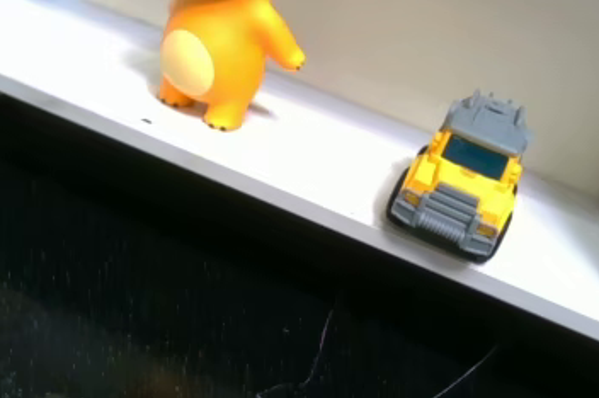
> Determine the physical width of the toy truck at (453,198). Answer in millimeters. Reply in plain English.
Probably around 53 mm.
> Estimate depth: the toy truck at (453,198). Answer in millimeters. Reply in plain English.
Roughly 276 mm.
